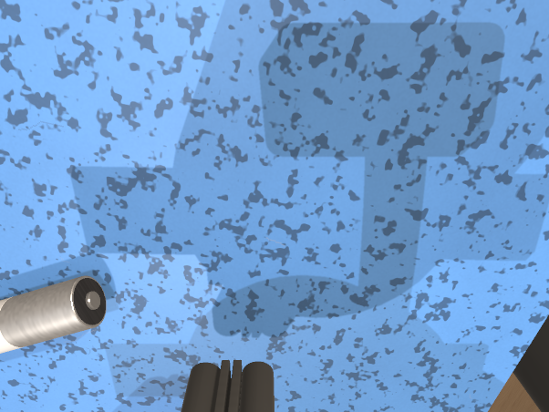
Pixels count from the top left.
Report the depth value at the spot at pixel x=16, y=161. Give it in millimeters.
96 mm
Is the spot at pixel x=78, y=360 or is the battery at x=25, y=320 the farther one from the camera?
The spot at pixel x=78, y=360
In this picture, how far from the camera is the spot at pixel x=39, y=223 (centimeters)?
10.3 cm
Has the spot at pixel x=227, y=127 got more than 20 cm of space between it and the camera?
No
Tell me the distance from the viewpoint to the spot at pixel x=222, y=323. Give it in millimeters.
115 mm
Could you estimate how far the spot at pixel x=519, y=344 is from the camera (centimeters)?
11.6 cm
